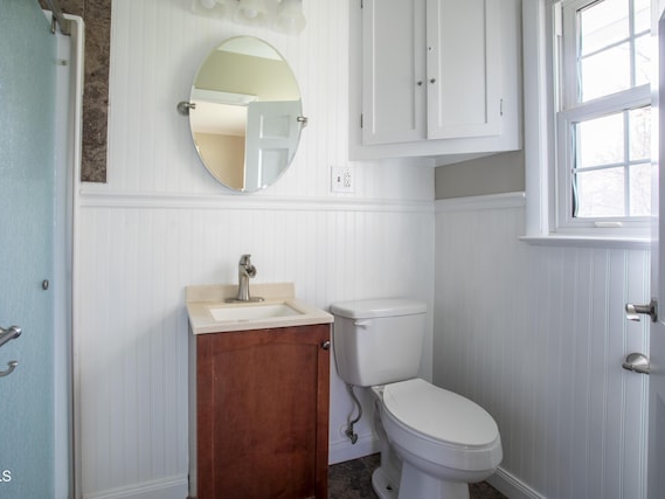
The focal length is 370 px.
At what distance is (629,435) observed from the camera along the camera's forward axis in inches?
46.1

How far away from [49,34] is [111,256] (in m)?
0.76

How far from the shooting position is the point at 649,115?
1195mm

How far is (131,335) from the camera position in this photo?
4.73 feet

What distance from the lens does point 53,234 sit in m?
1.26

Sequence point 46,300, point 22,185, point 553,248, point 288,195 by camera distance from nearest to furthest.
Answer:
point 22,185 < point 46,300 < point 553,248 < point 288,195

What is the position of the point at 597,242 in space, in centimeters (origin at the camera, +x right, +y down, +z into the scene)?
(86, -2, 124)

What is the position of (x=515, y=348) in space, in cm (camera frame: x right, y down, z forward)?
(76, 41, 157)

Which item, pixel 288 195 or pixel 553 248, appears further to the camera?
pixel 288 195

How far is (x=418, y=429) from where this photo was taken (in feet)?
4.07

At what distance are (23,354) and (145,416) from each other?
59 centimetres

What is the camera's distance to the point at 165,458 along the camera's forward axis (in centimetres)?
150

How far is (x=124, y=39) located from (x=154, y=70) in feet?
0.47

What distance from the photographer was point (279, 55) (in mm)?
1622

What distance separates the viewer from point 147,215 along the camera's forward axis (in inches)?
57.1

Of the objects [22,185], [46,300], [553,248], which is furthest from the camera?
[553,248]

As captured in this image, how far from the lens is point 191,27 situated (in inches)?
59.0

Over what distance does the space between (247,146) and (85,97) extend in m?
0.60

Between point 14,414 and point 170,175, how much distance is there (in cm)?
91

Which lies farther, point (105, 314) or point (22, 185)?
point (105, 314)

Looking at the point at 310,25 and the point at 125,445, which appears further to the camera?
the point at 310,25

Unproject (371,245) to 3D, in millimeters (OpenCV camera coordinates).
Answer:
(188, -17, 1853)

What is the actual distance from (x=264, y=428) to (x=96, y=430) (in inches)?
27.3
